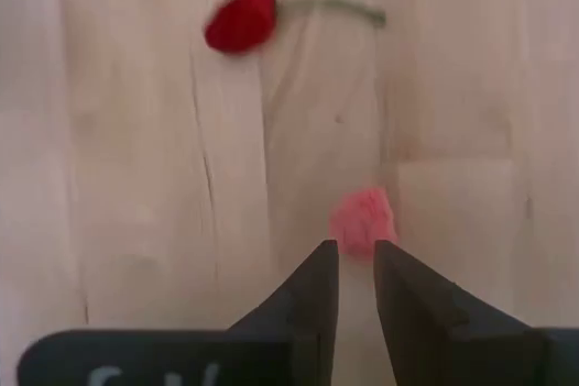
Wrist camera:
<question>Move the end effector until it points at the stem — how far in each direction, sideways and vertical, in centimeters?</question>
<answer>0.8 to the right, then 7.0 up</answer>
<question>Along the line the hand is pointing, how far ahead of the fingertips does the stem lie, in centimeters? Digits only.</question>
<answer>5.2</answer>
